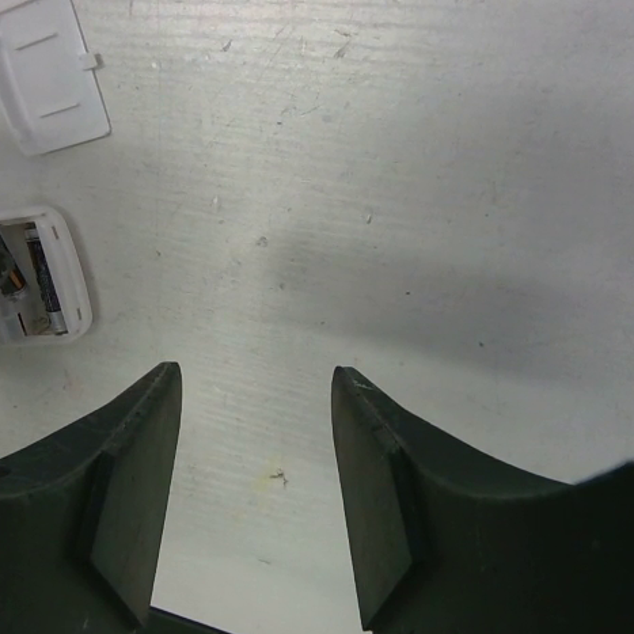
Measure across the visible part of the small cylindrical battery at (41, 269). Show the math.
Physical span ≈ 4.5 cm
Edges: (28, 224), (60, 335)
Span in the image = sqrt((60 - 28)^2 + (335 - 224)^2) = 116 px
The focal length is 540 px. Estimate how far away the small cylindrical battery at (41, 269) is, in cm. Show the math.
Distance = focal length * physical span / span in the image = 540 * 4.5 / 116 = 20.9 cm
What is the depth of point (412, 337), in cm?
18.9
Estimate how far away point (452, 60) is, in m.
0.156
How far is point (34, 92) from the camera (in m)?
0.193
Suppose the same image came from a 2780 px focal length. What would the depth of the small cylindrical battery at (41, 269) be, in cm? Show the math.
Distance = focal length * physical span / span in the image = 2780 * 4.5 / 116 = 107.8 cm
